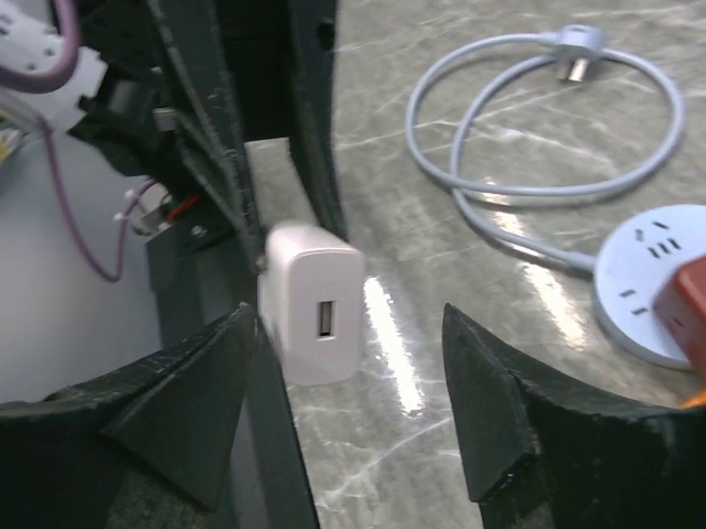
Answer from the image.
nearer to end effector the red cube adapter @ (680, 303) vs the round white socket ... The red cube adapter
Euclidean distance to the white charger plug @ (312, 280) from fingertips ... 2.3cm
